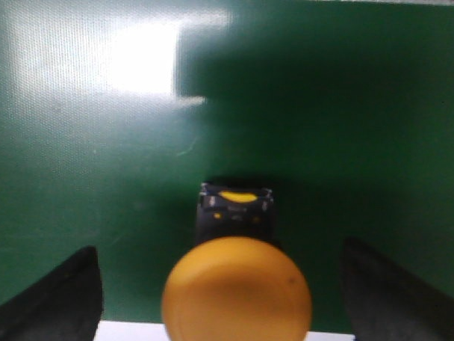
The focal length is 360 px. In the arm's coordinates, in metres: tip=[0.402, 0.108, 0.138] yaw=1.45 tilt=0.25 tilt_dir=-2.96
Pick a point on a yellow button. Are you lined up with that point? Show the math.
Yellow button: pixel (237, 303)
Where the gripper would land: (224, 271)
Gap right in the picture ≈ 0.005 m
Gap up in the picture ≈ 0.001 m
Picture right, in the arm's axes = (cos(yaw), sin(yaw)) = (cos(1.45), sin(1.45)) = (0.121, 0.993)
Picture up, in the arm's axes = (-sin(yaw), cos(yaw)) = (-0.993, 0.121)
Move = gap right × picture right + gap up × picture up = 0.005 × (0.121, 0.993) + 0.001 × (-0.993, 0.121) = (0.000, 0.005) m
Target = tip + move = (0.402, 0.108) + (0.000, 0.005) = (0.402, 0.113) m
Distance to move = √(0.000² + 0.005²) = 0.005 m
Lined up (within 0.02 m)? 0.005 < 0.02, so yes
